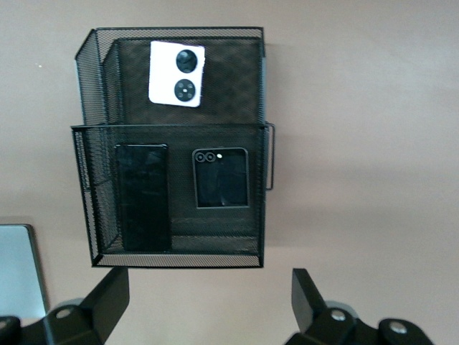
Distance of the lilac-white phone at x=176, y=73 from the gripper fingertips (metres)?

Close to 0.315 m.

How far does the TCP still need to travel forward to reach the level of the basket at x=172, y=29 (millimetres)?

It's 316 mm.

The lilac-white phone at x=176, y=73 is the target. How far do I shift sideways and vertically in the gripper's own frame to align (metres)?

It's 0.065 m to the left and 0.174 m up in the gripper's frame.

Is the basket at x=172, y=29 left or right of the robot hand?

That's left.

